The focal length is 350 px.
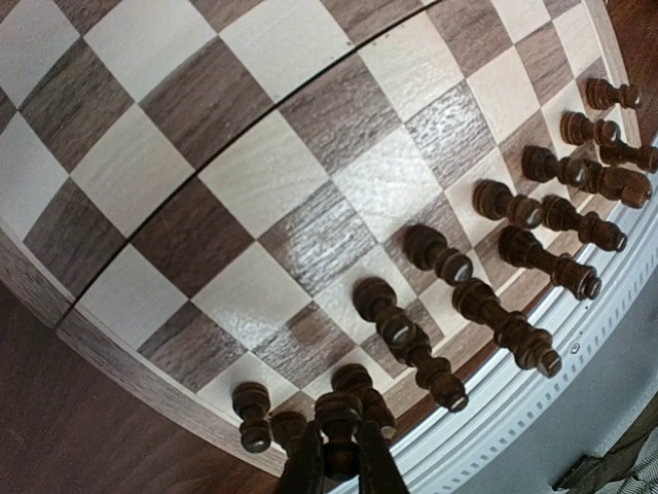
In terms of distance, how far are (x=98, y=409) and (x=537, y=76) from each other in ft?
0.85

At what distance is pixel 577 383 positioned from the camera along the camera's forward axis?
262 millimetres

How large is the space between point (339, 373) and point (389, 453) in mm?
63

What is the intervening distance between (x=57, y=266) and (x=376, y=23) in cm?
13.0

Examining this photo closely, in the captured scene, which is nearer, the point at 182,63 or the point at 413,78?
the point at 182,63

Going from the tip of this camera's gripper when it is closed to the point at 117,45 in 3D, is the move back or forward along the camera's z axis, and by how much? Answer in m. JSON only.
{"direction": "back", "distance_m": 0.020}

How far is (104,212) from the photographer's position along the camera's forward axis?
0.293ft

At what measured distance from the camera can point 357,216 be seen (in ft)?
0.38

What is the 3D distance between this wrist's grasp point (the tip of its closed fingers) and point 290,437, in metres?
0.05

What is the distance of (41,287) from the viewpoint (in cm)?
8.9

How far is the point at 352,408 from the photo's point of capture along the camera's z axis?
9.9 cm

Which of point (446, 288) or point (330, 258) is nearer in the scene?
point (330, 258)

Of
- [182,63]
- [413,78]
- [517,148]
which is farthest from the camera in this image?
[517,148]

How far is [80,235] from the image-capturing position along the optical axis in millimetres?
89

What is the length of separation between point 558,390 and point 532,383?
56 millimetres

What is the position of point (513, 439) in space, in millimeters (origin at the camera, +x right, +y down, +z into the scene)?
(160, 166, 259)

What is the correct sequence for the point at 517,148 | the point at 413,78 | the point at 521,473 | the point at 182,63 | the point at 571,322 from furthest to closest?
the point at 521,473, the point at 571,322, the point at 517,148, the point at 413,78, the point at 182,63

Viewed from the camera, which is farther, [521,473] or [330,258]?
[521,473]

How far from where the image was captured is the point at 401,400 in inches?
6.17

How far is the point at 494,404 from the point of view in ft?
0.74

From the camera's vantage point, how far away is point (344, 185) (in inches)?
4.31

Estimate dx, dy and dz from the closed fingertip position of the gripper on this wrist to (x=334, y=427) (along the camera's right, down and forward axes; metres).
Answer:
(-0.002, -0.003, 0.001)

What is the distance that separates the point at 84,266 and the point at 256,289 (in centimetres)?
6.0

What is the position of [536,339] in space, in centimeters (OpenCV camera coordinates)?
(6.7, 2.8, 10.2)

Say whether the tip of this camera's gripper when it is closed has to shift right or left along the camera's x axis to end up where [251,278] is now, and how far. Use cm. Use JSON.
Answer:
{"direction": "left", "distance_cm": 3.0}

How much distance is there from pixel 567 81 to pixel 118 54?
6.83 inches

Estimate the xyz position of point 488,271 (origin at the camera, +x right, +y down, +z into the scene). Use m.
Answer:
(0.066, 0.006, 0.142)
